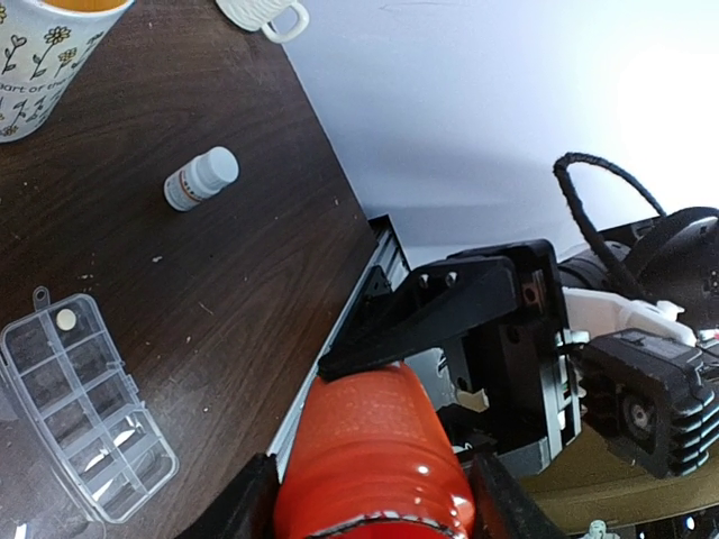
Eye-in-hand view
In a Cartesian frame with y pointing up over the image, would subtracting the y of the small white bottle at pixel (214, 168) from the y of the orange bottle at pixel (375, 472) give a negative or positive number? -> negative
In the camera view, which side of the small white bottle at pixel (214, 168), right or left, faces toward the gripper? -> right
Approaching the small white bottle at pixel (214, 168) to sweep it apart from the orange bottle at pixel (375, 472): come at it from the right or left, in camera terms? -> right
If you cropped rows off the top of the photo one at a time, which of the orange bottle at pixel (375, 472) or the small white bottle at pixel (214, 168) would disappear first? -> the small white bottle
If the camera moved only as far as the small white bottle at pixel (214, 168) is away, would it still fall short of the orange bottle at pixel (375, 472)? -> no
